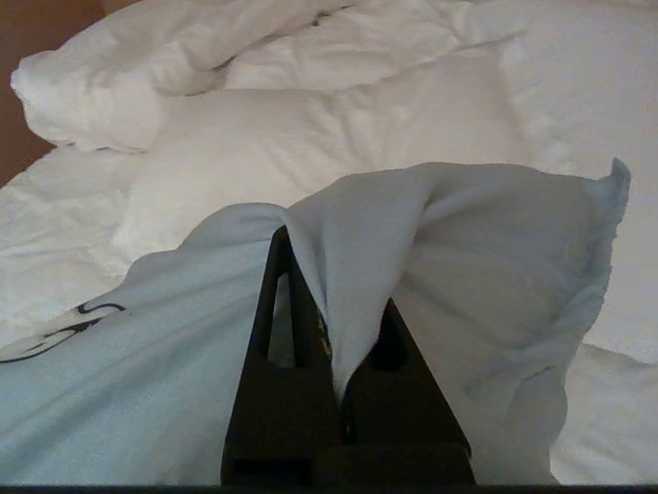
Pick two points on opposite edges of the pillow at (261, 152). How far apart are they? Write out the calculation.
Physical size ≈ 67.4 cm
Endpoints: (132, 184), (502, 93)
Size in the image = sqrt((502 - 132)^2 + (184 - 93)^2) = 381 px
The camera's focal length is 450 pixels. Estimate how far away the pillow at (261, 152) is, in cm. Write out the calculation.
Depth = focal length * physical size / size in the image = 450 * 67.4 / 381 = 79.6 cm
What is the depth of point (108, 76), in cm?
101.5
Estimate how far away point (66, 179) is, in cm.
108.9
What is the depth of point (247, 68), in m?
1.103
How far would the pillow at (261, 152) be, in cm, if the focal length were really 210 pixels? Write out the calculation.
Depth = focal length * physical size / size in the image = 210 * 67.4 / 381 = 37.1 cm
